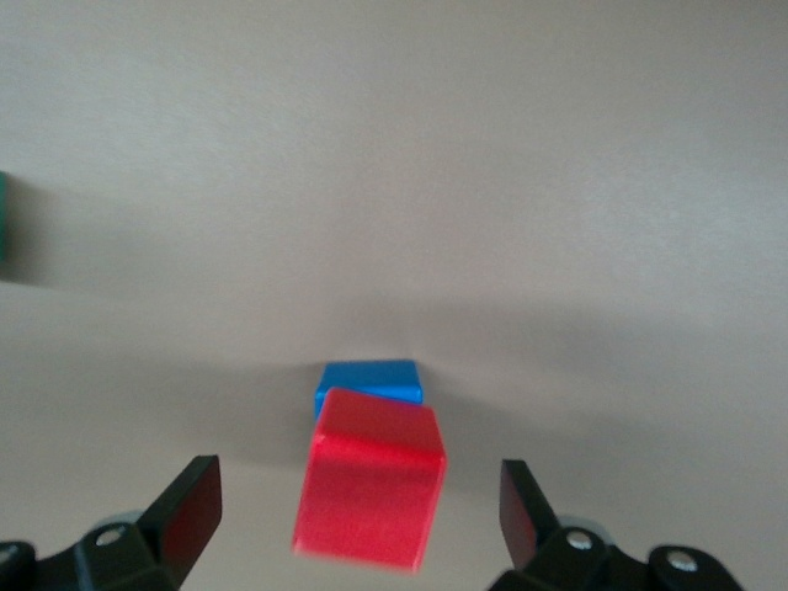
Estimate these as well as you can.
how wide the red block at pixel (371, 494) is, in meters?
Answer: 0.049 m
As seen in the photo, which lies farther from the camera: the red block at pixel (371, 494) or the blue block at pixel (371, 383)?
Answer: the blue block
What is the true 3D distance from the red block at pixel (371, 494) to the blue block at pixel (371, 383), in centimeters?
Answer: 6.3 cm
